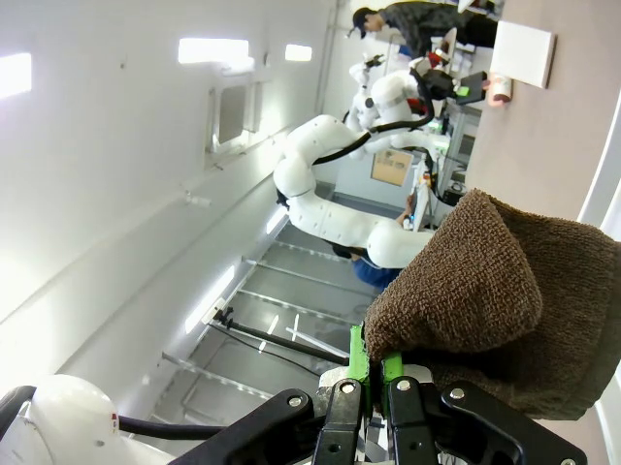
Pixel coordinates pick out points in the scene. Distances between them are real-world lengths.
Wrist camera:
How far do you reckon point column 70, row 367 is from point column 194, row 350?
Just about 1.60m.
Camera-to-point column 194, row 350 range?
Maybe 3.25m.
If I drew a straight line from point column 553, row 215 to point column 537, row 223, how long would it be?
The distance is about 0.39m.
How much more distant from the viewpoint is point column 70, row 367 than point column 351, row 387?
Around 1.61m deeper.
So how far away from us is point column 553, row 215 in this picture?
Point column 553, row 215 sits about 0.41m away.
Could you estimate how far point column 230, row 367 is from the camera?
About 3.15m from the camera.
